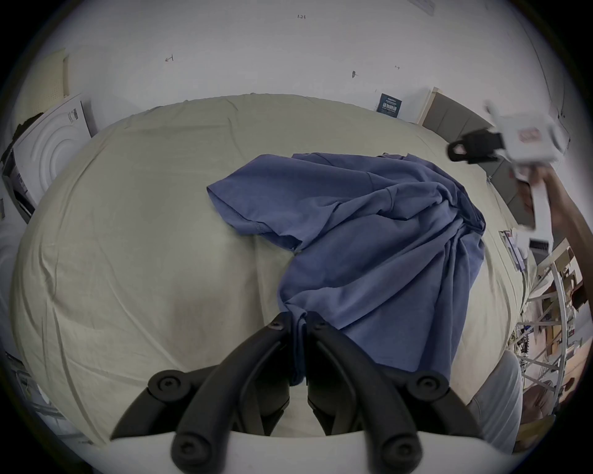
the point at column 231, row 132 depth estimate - 0.30m
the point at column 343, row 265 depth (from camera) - 0.15m
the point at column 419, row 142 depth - 0.51m
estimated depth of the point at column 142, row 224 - 0.15m
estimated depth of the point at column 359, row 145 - 0.34m
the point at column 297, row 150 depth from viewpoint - 0.28m
